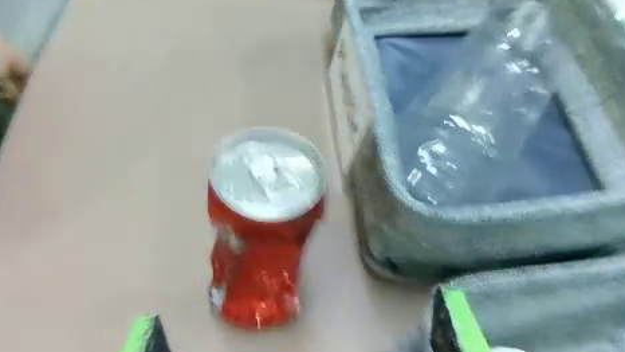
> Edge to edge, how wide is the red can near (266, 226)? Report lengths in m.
0.043 meters wide.
